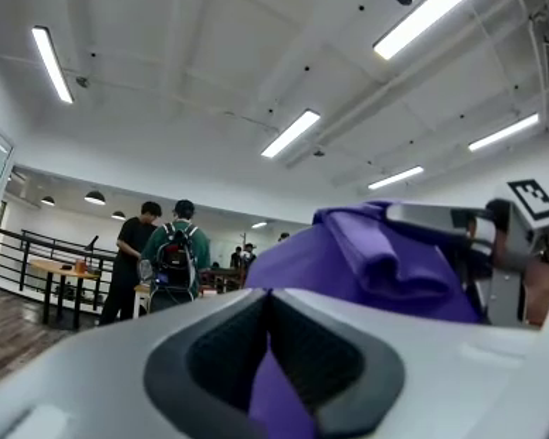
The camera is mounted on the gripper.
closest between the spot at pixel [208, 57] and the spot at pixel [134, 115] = the spot at pixel [208, 57]
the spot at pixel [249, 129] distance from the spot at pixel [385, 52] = 2.69 meters
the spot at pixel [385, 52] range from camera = 1.31 meters
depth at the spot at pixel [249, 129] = 3.58 meters
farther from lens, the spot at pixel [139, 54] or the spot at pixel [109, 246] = the spot at pixel [109, 246]
